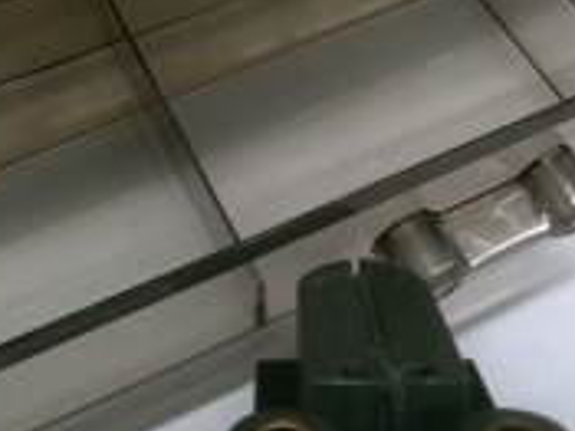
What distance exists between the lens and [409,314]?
83mm

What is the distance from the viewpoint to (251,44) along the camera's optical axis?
14.4 cm

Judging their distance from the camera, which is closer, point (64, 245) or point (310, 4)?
point (64, 245)

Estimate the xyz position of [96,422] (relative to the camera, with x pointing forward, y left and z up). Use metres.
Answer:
(0.109, 0.030, -0.032)

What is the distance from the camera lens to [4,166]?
0.430ft

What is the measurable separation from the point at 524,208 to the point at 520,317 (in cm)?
3.0

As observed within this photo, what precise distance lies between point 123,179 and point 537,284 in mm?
76

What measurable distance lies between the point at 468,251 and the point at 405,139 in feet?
0.153

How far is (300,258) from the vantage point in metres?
0.091

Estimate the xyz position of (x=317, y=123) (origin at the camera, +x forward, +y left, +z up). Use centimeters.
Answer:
(13.8, -0.6, 1.7)

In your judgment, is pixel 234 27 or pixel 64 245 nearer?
pixel 64 245

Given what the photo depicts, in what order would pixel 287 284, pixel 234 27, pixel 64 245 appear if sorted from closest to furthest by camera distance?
1. pixel 287 284
2. pixel 64 245
3. pixel 234 27

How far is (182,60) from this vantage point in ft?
0.460

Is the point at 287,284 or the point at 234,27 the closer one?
the point at 287,284

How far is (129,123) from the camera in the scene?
13.6cm

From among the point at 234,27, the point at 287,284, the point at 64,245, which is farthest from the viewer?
the point at 234,27

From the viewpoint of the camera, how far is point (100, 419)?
4.30 inches

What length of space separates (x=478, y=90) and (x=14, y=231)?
0.300 feet

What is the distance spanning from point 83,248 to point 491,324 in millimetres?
71

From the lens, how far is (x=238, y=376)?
0.340 ft

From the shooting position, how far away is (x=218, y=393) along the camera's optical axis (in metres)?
0.107

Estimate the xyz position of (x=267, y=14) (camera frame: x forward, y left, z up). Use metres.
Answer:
(0.148, 0.004, 0.040)

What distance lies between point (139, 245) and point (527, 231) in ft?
0.211
